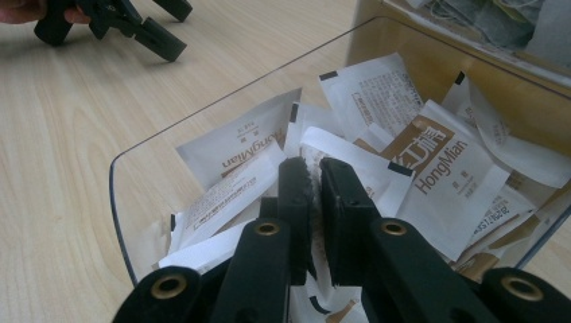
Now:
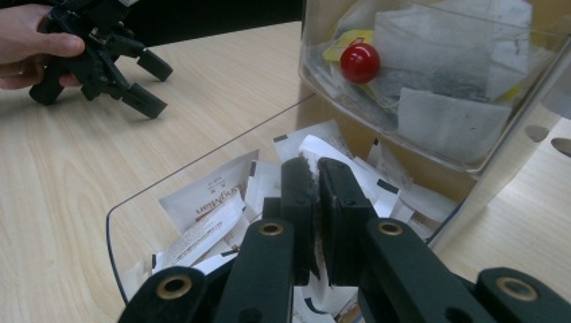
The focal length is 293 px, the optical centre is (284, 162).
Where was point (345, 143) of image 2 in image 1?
[412, 83]
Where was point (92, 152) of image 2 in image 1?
[104, 98]
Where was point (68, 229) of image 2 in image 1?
[77, 182]
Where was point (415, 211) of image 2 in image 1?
[512, 173]
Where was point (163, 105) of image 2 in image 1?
[182, 46]
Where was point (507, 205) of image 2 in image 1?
out of view
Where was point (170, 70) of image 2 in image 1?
[189, 8]
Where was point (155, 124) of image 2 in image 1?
[174, 68]
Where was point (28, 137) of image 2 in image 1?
[36, 80]
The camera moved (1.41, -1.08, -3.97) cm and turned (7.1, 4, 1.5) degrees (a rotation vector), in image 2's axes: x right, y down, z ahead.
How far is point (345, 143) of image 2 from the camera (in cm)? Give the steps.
Same point in image 1: (412, 83)
Lens distortion: small
Without the rotation = (412, 83) rotated by (-7.1, -4, -1.5) degrees = (384, 120)
Parallax in x = 384 - 345 = 39 px
Pixels from centre = 384 - 284 = 100 px
Depth = (focal length * move right - pixels from centre * move ahead) / parallax = (293 * 1.41 - 100 * (-3.97)) / 39 = (413.13 - (-397)) / 39 = 810.13 / 39 = 20.8 cm
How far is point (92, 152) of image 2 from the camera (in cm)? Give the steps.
Same point in image 1: (104, 98)
Lens distortion: small
Without the rotation = (104, 98) rotated by (-7.1, -4, -1.5) degrees = (77, 138)
Parallax in x = 77 - 92 = -15 px
Pixels from centre = 77 - 284 = -207 px
Depth = (focal length * move right - pixels from centre * move ahead) / parallax = (293 * 1.41 - (-207) * (-3.97)) / (-15) = (413.13 - 821.79) / (-15) = -408.66 / (-15) = 27.2 cm
